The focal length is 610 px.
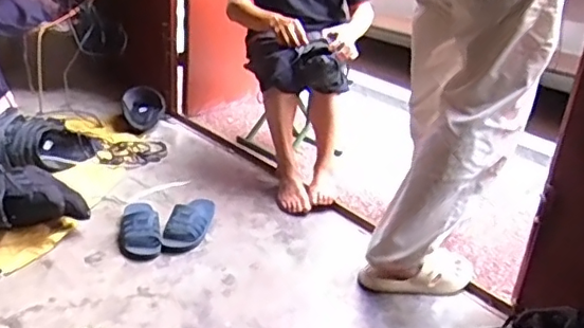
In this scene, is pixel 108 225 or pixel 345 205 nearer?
pixel 108 225

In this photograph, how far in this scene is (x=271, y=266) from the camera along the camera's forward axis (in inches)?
60.50

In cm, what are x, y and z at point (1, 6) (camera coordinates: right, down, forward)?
(-100.1, -54.1, 209.0)

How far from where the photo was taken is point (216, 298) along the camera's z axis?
4.615ft

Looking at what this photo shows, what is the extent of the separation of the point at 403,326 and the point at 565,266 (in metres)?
0.387

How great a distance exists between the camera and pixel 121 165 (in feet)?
6.506

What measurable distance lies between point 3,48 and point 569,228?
203.9 cm

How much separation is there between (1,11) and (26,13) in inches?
4.76

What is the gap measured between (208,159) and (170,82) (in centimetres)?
41.2

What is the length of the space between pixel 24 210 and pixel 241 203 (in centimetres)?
58.6

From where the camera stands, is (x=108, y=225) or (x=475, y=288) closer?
(x=475, y=288)

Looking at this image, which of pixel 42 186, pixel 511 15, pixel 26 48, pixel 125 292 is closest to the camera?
pixel 511 15

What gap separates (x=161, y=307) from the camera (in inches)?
52.65

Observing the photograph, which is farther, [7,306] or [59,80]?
[59,80]

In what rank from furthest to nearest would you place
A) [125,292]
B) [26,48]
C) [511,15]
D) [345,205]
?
[26,48]
[345,205]
[125,292]
[511,15]

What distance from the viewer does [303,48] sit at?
1.801 m

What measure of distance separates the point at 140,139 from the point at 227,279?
860 millimetres

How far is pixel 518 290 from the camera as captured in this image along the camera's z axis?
4.711 feet

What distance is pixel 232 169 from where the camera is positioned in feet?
6.806

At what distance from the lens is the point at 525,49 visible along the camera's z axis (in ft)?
4.163

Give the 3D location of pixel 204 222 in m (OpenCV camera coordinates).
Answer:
(-0.239, 0.161, 1.663)

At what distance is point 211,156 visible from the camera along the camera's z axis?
2.139 m

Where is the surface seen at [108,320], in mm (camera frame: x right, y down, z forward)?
(-391, 332, 1291)
